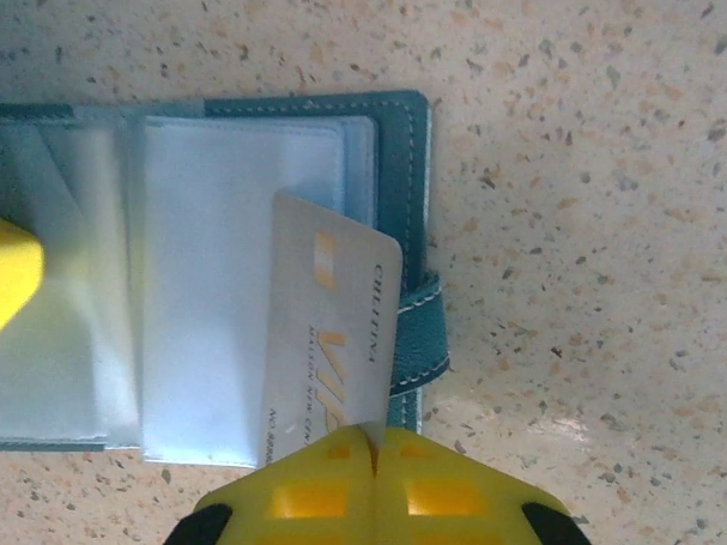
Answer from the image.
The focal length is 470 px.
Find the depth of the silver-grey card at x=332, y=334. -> approx. 0.098m
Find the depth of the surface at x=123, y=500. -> approx. 0.160m
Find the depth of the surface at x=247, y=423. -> approx. 0.133m
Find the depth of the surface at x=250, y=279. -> approx. 0.123m
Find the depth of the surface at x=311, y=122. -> approx. 0.115m
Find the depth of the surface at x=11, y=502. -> approx. 0.177m
